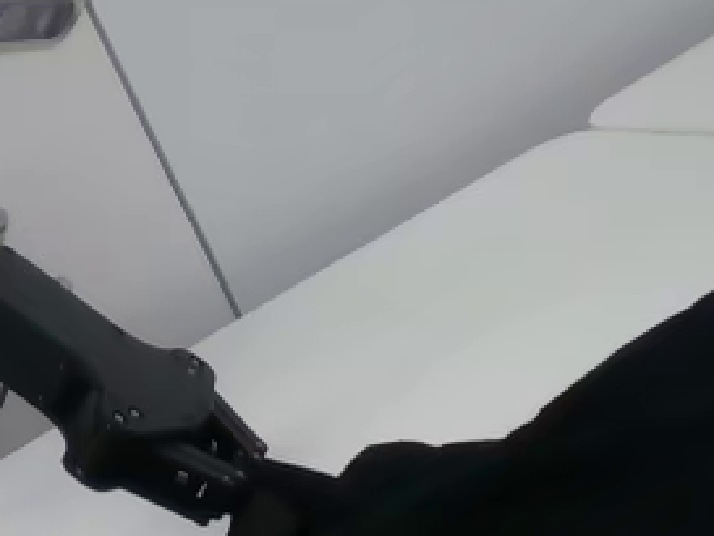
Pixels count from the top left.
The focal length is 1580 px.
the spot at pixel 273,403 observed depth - 70.3 centimetres.
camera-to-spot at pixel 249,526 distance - 56.1 centimetres.
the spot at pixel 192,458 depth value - 56.9 centimetres.
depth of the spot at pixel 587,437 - 54.1 centimetres.
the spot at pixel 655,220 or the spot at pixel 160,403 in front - The spot at pixel 160,403.
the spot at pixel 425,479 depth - 55.1 centimetres.
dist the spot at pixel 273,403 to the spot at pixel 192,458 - 13.6 centimetres.
